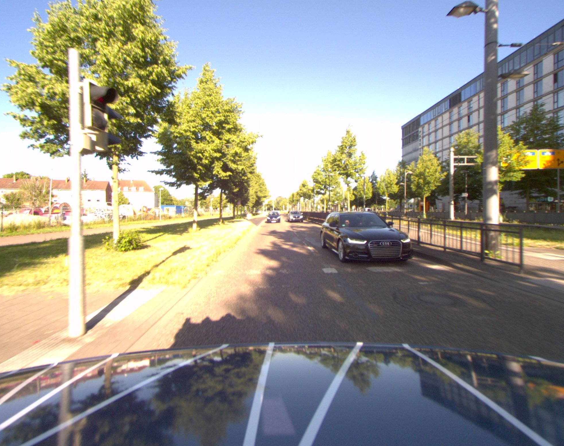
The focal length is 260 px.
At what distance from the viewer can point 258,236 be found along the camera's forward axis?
1693 cm

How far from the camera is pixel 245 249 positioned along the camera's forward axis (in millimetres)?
11198

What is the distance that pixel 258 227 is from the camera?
25.1m

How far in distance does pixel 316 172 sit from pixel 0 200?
97367 mm

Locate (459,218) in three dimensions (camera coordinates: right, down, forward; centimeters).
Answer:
(1669, -50, 2532)

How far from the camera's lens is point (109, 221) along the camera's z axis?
26.7 metres

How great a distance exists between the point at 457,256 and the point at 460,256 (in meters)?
0.19

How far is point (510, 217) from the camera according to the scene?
792 inches

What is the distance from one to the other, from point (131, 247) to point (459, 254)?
11563mm

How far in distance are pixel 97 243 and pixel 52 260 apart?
4.40m

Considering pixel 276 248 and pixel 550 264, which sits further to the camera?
pixel 276 248

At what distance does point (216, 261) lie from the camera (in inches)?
318

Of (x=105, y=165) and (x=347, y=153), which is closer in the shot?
(x=105, y=165)

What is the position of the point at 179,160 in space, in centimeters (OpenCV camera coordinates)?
(-675, -407, 1654)

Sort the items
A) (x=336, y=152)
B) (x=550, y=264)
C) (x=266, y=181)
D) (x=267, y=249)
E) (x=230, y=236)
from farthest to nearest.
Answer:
1. (x=266, y=181)
2. (x=336, y=152)
3. (x=230, y=236)
4. (x=267, y=249)
5. (x=550, y=264)

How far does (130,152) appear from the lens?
1032 centimetres

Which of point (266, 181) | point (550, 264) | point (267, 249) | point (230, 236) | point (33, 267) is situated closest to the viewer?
point (550, 264)

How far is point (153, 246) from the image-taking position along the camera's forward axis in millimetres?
12856

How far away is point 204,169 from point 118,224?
12.1 metres

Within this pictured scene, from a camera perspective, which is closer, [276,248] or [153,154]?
[276,248]

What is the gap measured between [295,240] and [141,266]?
25.9 feet

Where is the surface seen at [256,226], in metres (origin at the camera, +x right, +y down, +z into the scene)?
(-2.70, 0.37, 26.61)

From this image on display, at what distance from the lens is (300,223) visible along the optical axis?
30656 millimetres
